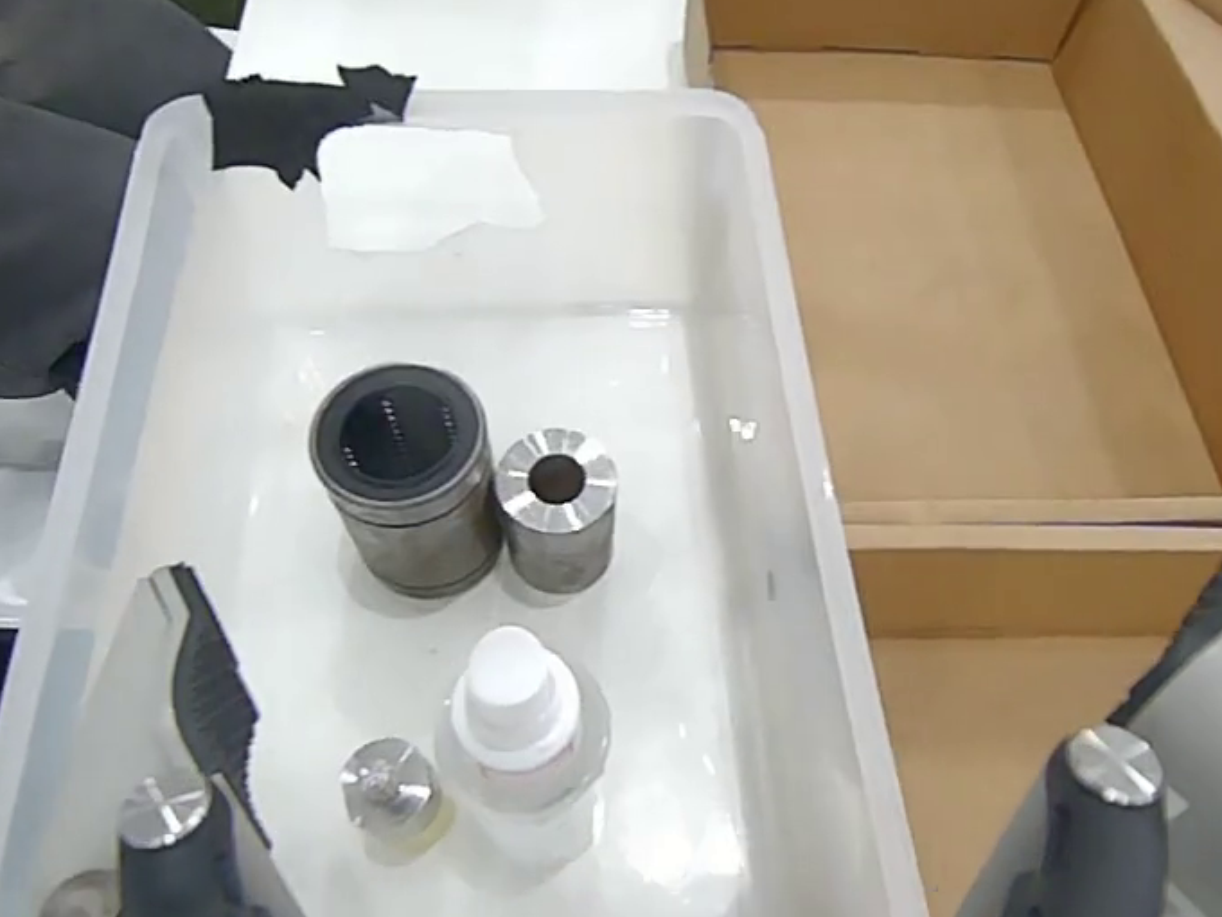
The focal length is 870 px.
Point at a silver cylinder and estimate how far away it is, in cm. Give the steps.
Position in the image: (399, 450)
Edge pixels: (385, 368), (427, 598)
Apparent span = √((427 - 385)² + (598 - 368)²) = 234 px
Actual span ≈ 7.8 cm
Depth = focal length × actual span / apparent span = 870 × 7.8 / 234 = 29.0 cm
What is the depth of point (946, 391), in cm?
35.9
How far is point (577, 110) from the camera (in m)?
0.284
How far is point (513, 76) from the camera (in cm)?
43.5
